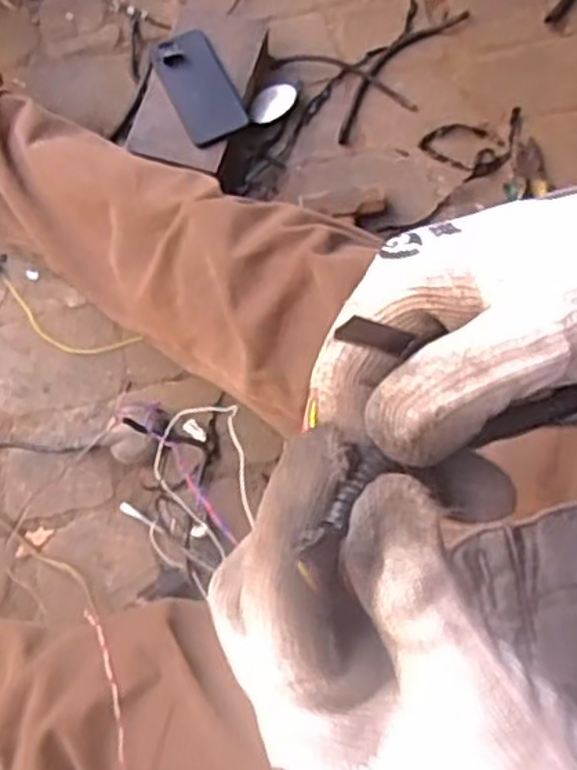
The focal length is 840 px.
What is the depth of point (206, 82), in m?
0.998
